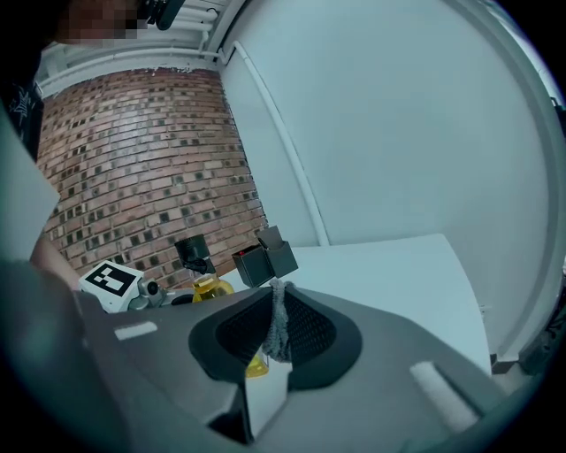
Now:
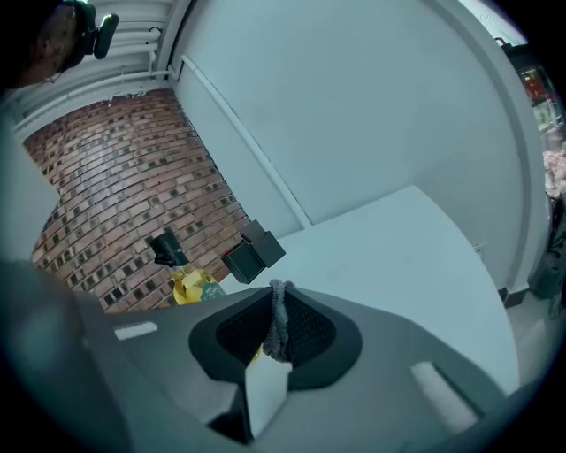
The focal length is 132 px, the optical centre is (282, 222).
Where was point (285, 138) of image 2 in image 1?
[325, 150]
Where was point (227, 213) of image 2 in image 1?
[247, 209]
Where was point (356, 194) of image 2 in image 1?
[383, 226]
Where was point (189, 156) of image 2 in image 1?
[222, 143]
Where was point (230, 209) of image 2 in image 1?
[250, 205]
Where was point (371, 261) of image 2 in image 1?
[388, 307]
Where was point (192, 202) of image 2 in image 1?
[215, 189]
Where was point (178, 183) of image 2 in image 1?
[205, 167]
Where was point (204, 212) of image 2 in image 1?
[224, 202]
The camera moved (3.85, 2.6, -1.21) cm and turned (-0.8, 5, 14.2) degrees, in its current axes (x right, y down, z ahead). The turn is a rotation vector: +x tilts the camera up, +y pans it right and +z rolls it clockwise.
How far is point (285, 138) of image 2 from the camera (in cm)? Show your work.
In image 1: (325, 150)
Lens distortion: too large to triangulate
Depth ≈ 46.6 cm
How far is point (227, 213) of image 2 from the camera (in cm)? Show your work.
In image 1: (247, 209)
Lens distortion: small
With the camera's turn undone = (247, 209) rotated by (0.8, -5, -14.2) degrees = (232, 217)
Disparity in x = 232 - 227 = 5 px, too small to triangulate
Depth ≈ 79.0 cm
